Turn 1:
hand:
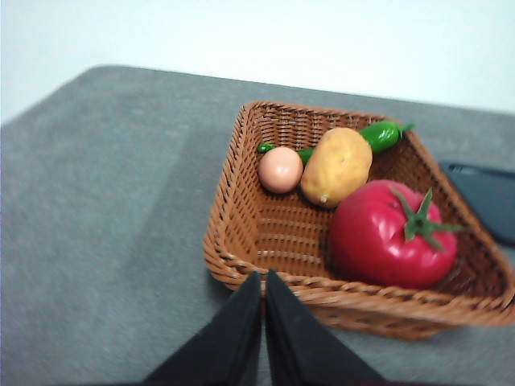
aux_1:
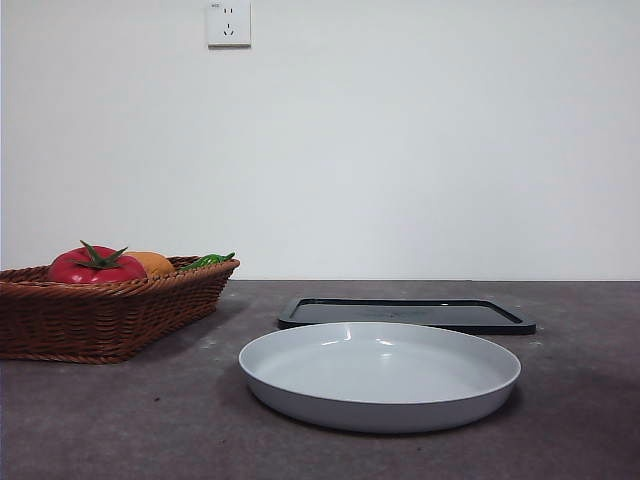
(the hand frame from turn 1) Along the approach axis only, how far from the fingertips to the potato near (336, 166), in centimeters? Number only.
20.1
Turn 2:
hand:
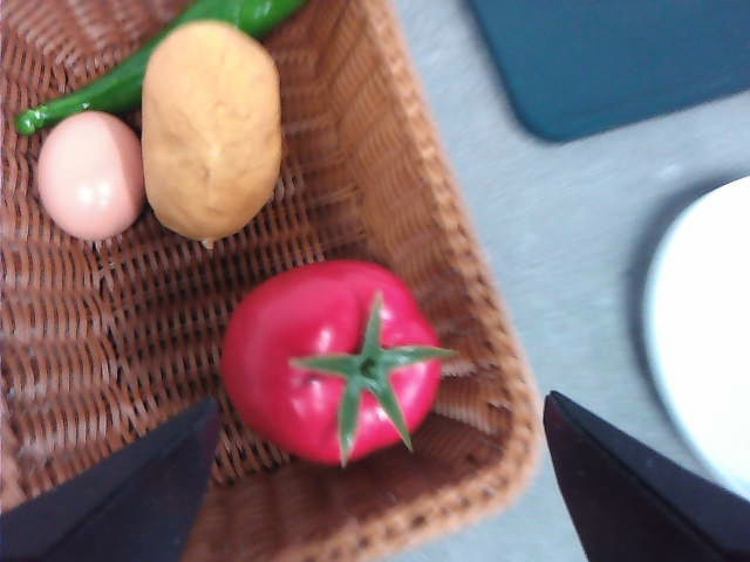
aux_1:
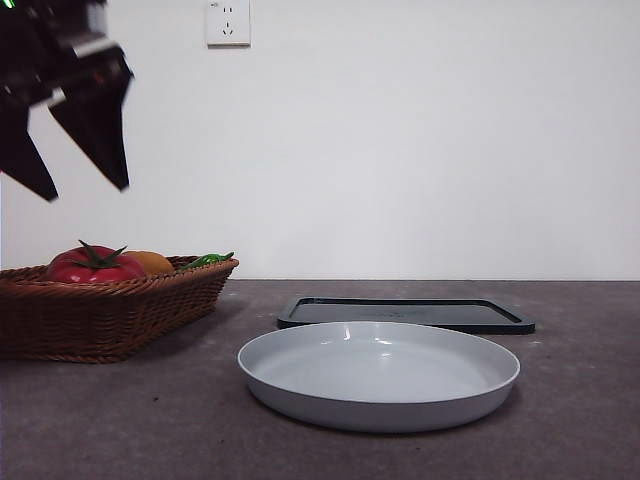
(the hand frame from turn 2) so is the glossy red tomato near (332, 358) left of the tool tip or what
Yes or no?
Yes.
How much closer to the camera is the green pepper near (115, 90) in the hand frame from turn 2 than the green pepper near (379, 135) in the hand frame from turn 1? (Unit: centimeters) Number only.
15.2
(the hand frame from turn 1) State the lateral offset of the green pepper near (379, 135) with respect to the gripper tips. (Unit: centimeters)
12.6 to the right
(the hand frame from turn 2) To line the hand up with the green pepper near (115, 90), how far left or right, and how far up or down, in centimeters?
12.7 to the left, 6.7 up
